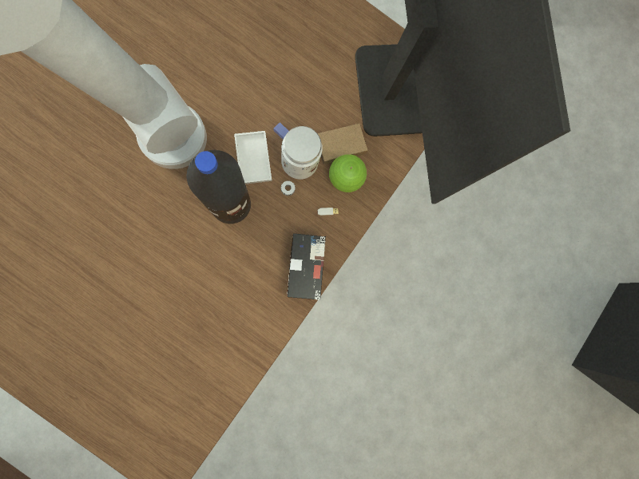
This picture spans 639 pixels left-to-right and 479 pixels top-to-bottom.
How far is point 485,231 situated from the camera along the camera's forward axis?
167.6cm

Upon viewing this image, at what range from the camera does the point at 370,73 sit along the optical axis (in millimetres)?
962

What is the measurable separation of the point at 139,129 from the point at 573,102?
5.928 ft

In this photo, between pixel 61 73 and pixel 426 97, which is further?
pixel 426 97

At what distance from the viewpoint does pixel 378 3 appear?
1748 mm

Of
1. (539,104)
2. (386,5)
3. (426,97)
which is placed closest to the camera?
(539,104)

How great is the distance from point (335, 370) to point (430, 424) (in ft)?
1.369

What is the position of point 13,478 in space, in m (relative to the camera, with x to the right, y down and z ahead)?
(-1.012, 0.792, 1.367)

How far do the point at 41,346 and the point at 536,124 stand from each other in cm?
95.3

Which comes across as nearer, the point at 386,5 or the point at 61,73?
the point at 61,73

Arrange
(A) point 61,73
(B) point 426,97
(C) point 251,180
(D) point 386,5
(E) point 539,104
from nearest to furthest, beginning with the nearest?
(E) point 539,104 < (A) point 61,73 < (B) point 426,97 < (C) point 251,180 < (D) point 386,5

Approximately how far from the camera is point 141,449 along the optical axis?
2.729 ft

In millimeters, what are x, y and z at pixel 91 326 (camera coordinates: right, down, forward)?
(-469, 178, 849)

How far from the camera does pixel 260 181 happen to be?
91.2 cm

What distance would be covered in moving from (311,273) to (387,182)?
0.288 m

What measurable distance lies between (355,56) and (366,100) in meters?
0.110

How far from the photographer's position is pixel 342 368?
5.114 feet

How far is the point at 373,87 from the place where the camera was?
95.9cm

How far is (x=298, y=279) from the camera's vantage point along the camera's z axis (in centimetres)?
82.6

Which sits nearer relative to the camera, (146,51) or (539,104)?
(539,104)

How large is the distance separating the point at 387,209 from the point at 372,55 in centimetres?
76.2

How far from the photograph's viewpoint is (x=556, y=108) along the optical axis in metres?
0.434

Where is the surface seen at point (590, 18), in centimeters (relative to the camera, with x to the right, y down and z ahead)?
(120.8, -98.4, 183.9)
